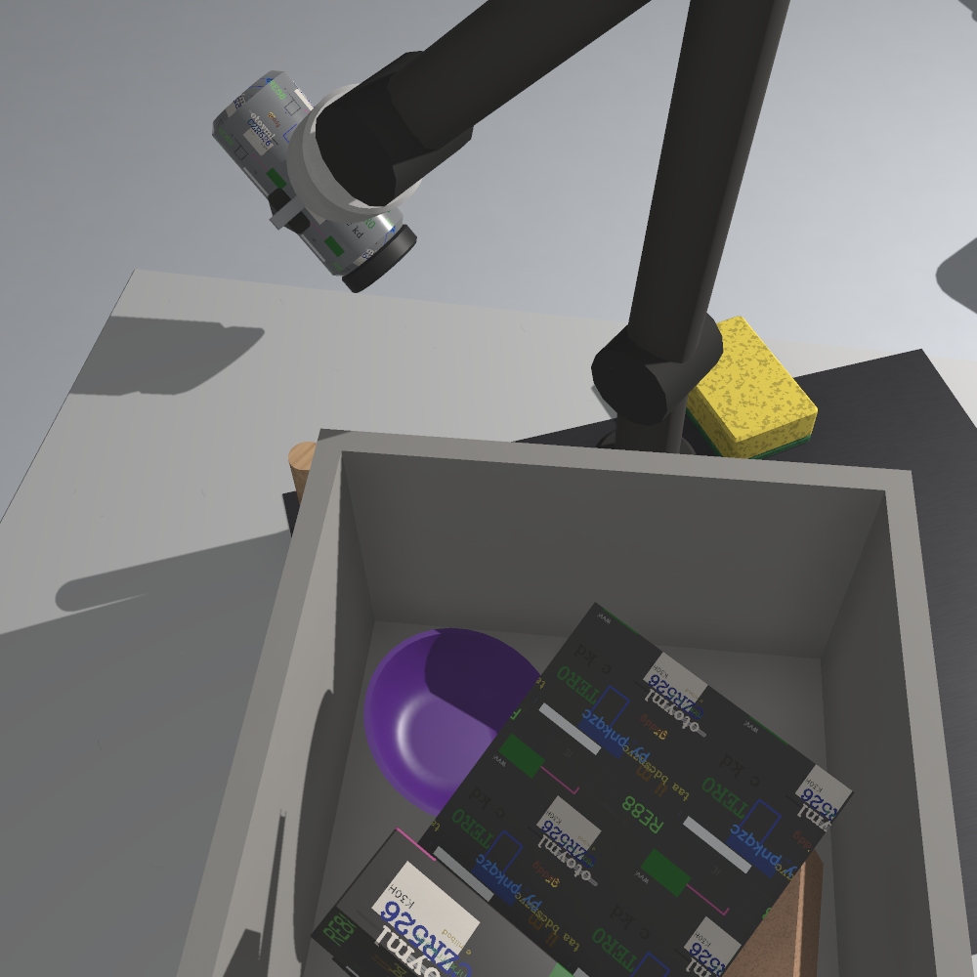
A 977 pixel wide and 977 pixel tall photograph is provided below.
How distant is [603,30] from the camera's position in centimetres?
51.7

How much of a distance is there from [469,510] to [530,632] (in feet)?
0.414

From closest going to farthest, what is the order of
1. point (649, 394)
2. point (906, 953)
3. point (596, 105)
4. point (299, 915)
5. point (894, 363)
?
point (906, 953) < point (299, 915) < point (649, 394) < point (894, 363) < point (596, 105)

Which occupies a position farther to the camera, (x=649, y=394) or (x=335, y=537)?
(x=649, y=394)

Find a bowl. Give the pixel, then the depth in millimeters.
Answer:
[441, 709], 631 millimeters

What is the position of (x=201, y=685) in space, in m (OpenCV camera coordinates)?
(-0.174, 0.119, 0.728)

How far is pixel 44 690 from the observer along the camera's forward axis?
0.729 meters

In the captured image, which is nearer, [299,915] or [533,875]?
[533,875]

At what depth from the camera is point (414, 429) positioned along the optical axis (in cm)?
84.8

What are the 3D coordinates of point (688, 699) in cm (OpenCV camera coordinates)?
(8.4, 8.8, 50.4)

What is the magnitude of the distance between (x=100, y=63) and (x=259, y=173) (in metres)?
1.742

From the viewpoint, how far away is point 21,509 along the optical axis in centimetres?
81.4

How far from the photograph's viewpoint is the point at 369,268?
0.819m

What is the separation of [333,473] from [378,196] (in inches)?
5.46

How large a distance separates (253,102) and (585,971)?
56.5 cm

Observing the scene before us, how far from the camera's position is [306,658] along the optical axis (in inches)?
22.57

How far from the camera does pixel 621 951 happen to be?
1.599ft

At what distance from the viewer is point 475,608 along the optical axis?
2.372ft
